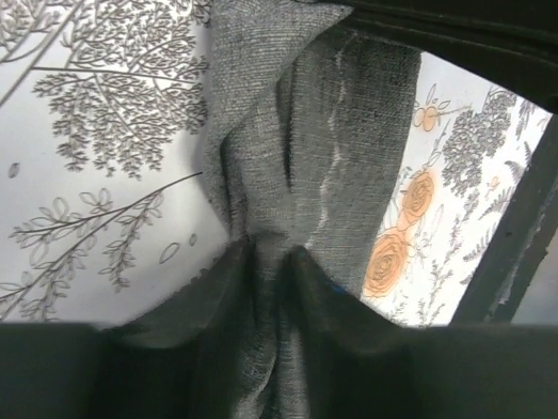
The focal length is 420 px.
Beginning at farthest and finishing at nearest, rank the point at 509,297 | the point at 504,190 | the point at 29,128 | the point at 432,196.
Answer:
the point at 509,297 > the point at 504,190 > the point at 432,196 > the point at 29,128

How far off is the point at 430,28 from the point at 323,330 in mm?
82

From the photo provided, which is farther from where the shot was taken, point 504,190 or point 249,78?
point 504,190

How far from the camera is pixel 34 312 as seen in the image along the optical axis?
0.119 meters

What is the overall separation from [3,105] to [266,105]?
0.227 feet

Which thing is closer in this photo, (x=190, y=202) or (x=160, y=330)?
(x=160, y=330)

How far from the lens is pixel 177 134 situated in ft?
0.430

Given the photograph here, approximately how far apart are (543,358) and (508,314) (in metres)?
0.408

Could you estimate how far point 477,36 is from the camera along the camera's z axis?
10.1 cm

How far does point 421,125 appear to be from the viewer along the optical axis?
0.212 m

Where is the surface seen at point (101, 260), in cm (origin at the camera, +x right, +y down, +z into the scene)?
(-5.4, 1.6, 12.7)

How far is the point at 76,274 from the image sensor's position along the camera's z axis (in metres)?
0.124

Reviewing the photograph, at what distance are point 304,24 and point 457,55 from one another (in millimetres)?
42

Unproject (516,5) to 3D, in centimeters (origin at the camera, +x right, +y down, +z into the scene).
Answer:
(5.1, -4.3, 8.8)

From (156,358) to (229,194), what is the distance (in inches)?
3.96

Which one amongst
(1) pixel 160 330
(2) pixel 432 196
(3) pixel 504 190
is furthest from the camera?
(3) pixel 504 190

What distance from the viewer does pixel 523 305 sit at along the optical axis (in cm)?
40.8

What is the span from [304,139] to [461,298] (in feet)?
0.741

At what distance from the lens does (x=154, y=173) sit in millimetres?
130

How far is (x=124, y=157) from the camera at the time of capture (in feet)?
0.402

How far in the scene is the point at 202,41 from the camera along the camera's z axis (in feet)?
0.417

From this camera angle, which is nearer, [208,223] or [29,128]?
[29,128]

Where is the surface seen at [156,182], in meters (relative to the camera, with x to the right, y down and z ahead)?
(-0.039, -0.009, 0.131)
